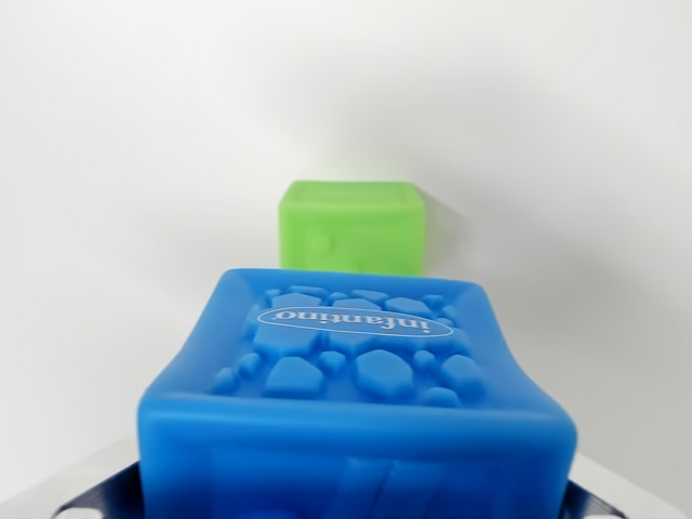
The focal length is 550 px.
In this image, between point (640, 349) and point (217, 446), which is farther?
point (640, 349)

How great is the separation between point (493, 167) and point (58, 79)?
192 mm

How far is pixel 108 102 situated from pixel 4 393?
15.6cm

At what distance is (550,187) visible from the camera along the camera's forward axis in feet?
0.812

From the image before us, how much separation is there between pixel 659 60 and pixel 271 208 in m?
0.178

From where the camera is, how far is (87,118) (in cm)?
23.9

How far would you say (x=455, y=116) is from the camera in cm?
23.9

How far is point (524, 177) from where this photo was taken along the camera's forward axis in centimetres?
24.6

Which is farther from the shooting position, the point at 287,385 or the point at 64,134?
the point at 64,134

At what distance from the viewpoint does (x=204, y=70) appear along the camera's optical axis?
234mm

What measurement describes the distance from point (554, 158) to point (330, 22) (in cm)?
11.3

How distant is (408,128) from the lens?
240 mm

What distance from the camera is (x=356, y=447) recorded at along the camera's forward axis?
7.0 centimetres

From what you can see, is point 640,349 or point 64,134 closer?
point 64,134

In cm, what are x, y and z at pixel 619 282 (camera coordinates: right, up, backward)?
(12.5, -1.0, -26.0)

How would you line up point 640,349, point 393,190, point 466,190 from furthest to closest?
1. point 640,349
2. point 466,190
3. point 393,190

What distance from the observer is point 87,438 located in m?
0.284

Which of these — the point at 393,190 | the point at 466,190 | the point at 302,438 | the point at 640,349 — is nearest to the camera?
the point at 302,438

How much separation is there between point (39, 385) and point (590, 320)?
0.273 metres

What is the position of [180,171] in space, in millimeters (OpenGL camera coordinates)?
(-78, 40, -246)

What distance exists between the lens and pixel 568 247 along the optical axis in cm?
25.5

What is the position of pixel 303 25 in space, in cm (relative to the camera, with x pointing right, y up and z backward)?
(-2.1, 9.8, -22.9)

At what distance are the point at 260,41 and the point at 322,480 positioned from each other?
20.2 centimetres
